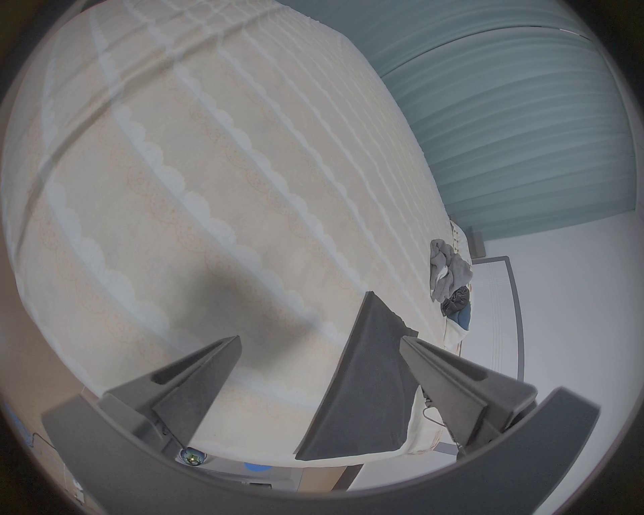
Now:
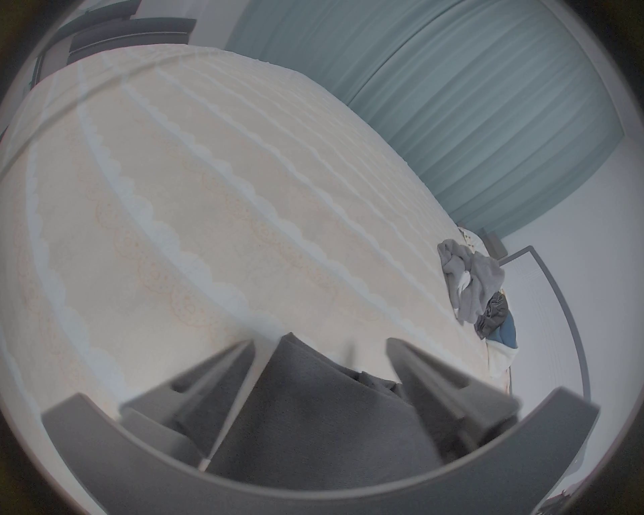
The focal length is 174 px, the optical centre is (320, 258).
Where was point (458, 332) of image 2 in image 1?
[429, 306]
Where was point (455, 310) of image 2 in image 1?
[431, 290]
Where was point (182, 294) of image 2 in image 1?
[340, 274]
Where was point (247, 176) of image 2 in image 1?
[351, 198]
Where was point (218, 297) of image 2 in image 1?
[351, 275]
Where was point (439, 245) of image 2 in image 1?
[432, 242]
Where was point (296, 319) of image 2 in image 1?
[372, 285]
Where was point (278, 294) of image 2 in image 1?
[367, 273]
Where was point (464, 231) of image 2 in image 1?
[454, 226]
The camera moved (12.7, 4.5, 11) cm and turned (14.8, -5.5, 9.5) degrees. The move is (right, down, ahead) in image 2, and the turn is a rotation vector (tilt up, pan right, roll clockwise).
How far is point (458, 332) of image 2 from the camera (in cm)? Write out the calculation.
Match in image 1: (429, 306)
Lens distortion: too large to triangulate
Depth ≈ 26.3 cm
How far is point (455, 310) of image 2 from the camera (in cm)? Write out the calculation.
Match in image 1: (431, 290)
Lens distortion: too large to triangulate
Depth ≈ 28.8 cm
